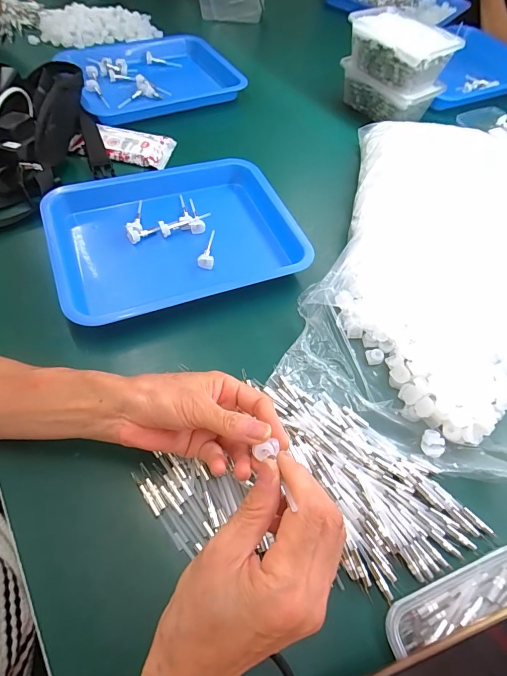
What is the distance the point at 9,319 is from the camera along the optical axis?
41.4cm

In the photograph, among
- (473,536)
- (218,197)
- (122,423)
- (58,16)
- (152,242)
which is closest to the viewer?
(122,423)

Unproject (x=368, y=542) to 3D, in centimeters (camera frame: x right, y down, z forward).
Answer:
(9.2, 16.4, 29.0)

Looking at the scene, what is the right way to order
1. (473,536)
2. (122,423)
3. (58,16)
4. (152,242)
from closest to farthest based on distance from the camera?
1. (122,423)
2. (473,536)
3. (152,242)
4. (58,16)

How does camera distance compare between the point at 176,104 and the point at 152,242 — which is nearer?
the point at 152,242

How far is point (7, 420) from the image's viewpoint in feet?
0.943

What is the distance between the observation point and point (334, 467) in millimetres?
317

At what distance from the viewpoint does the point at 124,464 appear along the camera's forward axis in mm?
319

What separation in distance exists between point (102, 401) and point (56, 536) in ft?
0.393

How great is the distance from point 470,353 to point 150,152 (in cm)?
51.1

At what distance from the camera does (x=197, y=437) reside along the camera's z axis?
29.1cm

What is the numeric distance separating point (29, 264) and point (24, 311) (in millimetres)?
64

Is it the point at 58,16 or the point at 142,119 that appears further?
the point at 58,16

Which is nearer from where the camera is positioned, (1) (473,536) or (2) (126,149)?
(1) (473,536)

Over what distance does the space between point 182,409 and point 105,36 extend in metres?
0.855

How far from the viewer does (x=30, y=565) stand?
276mm

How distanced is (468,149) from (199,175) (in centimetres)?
36.5

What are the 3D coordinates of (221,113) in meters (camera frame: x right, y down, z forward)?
(-0.055, -0.394, 0.662)

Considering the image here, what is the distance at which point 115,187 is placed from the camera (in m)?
0.489

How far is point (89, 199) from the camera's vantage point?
48.1 centimetres

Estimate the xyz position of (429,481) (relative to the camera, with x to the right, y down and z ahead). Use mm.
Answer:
(158, 129, 325)

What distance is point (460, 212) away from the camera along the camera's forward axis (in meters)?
0.484

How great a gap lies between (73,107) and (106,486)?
0.532m
